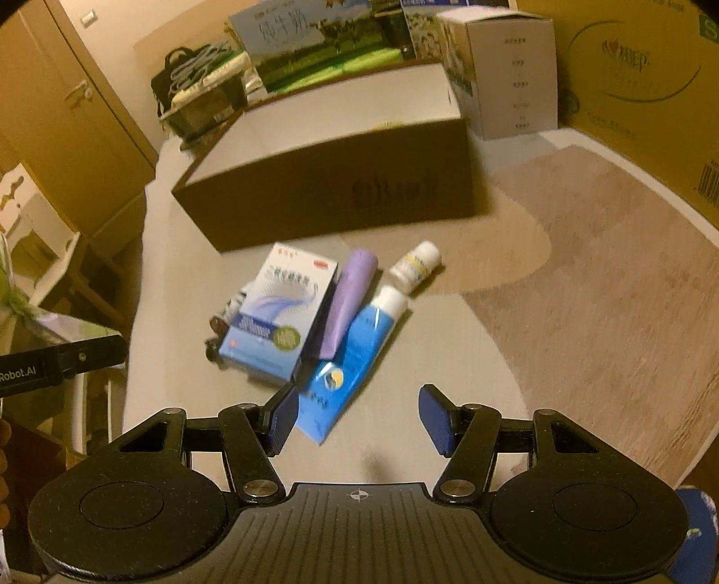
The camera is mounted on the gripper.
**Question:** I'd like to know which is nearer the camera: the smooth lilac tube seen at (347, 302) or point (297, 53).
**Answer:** The smooth lilac tube seen at (347, 302).

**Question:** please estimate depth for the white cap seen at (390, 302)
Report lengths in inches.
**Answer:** About 10.9 inches.

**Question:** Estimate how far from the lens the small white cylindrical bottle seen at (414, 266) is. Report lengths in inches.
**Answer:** About 11.4 inches.

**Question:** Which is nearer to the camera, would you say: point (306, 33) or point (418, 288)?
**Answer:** Point (418, 288).

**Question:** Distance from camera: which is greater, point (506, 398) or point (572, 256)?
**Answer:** Point (572, 256).

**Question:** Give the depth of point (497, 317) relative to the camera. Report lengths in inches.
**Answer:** About 10.5 inches.

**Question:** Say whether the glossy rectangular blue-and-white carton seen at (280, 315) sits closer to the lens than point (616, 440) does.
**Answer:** No.

